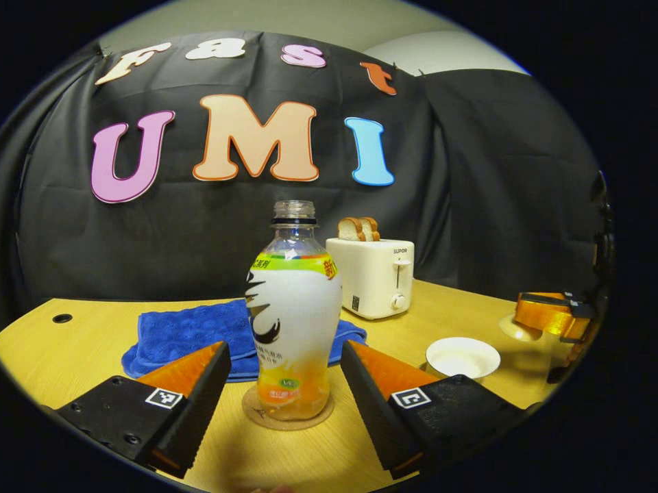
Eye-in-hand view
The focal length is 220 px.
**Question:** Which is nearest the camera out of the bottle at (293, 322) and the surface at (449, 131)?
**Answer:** the bottle at (293, 322)

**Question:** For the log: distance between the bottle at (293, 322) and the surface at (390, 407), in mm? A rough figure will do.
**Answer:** 74 mm

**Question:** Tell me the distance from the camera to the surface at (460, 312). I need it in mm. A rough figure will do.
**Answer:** 420 mm

